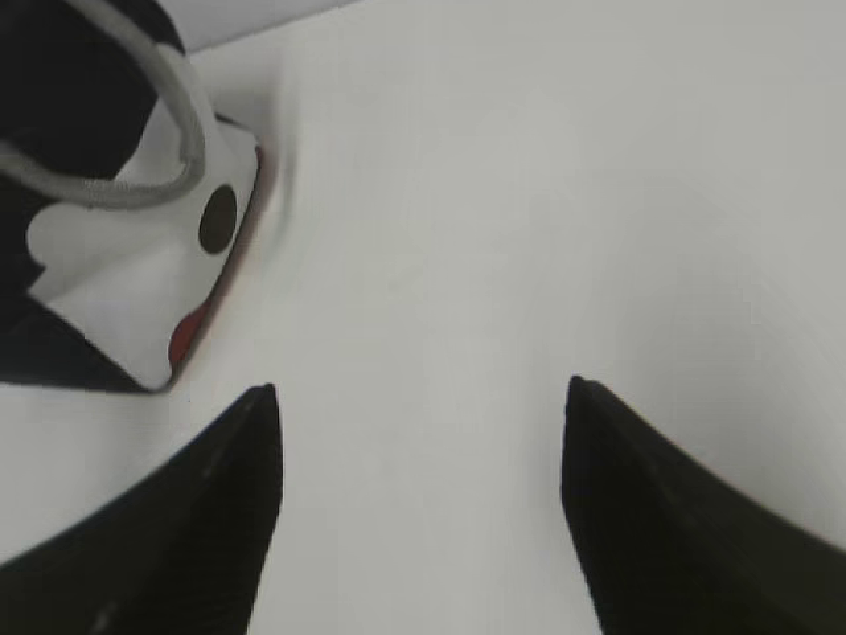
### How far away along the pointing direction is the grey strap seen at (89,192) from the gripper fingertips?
237 millimeters.

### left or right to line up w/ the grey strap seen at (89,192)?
Left.

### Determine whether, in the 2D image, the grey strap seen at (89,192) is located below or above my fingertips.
Above.

